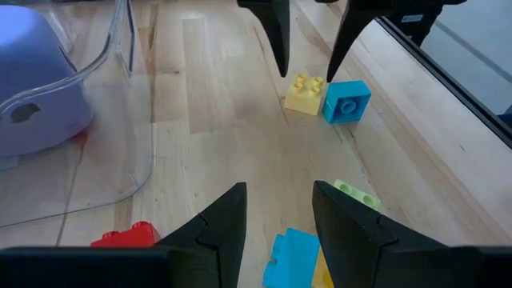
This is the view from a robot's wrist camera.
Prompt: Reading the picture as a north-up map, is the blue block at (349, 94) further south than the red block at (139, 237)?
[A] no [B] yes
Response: A

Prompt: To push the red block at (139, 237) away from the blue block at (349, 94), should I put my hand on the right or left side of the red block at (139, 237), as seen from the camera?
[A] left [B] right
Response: B

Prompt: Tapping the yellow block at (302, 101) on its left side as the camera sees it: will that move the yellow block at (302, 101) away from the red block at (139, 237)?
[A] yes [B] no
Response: A

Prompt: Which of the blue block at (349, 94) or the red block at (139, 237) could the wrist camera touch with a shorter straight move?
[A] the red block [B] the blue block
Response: A

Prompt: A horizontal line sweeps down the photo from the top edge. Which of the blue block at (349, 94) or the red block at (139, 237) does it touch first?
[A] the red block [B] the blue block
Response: B

